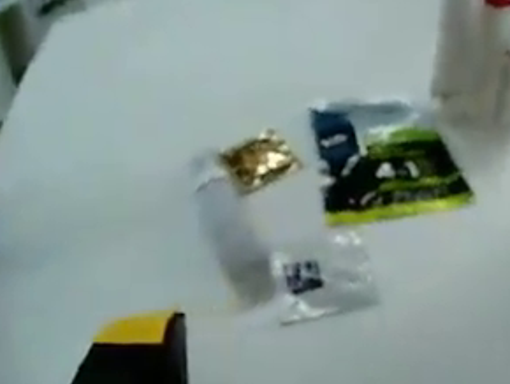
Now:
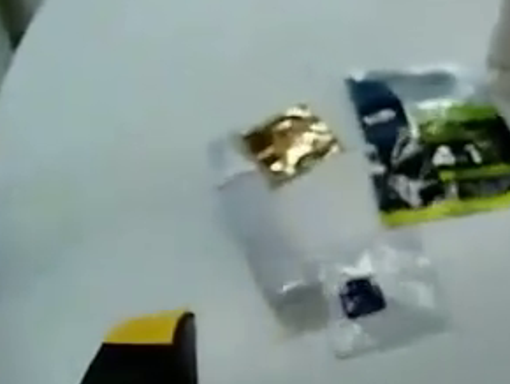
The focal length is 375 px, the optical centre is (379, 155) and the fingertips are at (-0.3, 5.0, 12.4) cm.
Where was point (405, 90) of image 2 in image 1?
[359, 118]
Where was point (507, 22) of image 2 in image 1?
[444, 54]
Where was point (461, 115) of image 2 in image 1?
[404, 137]
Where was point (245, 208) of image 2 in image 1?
[215, 207]
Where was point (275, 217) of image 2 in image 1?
[241, 218]
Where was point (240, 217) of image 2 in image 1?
[211, 213]
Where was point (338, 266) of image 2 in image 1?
[287, 254]
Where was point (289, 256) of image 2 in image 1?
[249, 247]
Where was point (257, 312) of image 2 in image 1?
[219, 290]
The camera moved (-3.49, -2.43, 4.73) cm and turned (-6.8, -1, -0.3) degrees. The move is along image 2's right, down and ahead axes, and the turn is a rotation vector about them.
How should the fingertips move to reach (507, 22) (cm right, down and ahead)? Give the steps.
In image 1: (444, 54)
Lens distortion: too large to triangulate
Depth by eye ~ 26.5 cm
Right of the camera ~ 9.9 cm
Down from the camera ~ -10.3 cm
Offset = (right, down, depth) - fingertips = (9.9, -10.3, 26.5) - (-0.3, 5.0, 12.4) = (10.2, -15.3, 14.1) cm
Would closing now pinch that exact spot? no
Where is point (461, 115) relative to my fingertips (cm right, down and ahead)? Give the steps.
In image 1: (404, 137)
Lens distortion: small
Corrected for the turn = (404, 137) rotated by (6.8, 1, 0.3) degrees = (411, 92)
Disparity in x = 411 - 461 = -50 px
Pixels from centre = 411 - 379 = 32 px
Depth = (focal length * move right - pixels from centre * move ahead) / disparity = (375 * (-3.49) - 32 * 4.73) / (-50) = (-1308.75 - 151.36) / (-50) = -1460.11 / (-50) = 29.2 cm
Right of the camera = (x - centre x) * depth / focal length = (461 - 379) * 29.2 / 375 = 6.4 cm
Down from the camera = (y - centre y) * depth / focal length = (115 - 155) * 29.2 / 375 = -3.1 cm
Offset = (right, down, depth) - fingertips = (6.4, -3.1, 29.2) - (-0.3, 5.0, 12.4) = (6.7, -8.1, 16.8) cm
Would closing now pinch that exact spot? no
